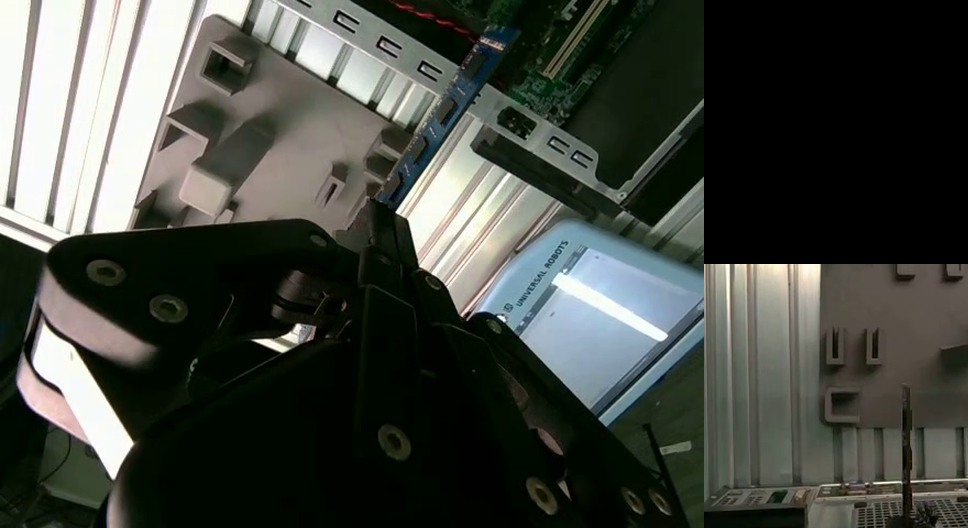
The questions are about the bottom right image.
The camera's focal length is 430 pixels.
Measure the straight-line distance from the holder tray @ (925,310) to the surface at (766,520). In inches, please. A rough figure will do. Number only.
9
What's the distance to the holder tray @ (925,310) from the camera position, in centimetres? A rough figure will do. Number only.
40
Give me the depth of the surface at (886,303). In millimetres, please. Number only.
398
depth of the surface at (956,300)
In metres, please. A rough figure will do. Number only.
0.39
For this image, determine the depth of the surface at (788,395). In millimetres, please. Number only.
416
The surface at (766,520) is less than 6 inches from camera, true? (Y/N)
N
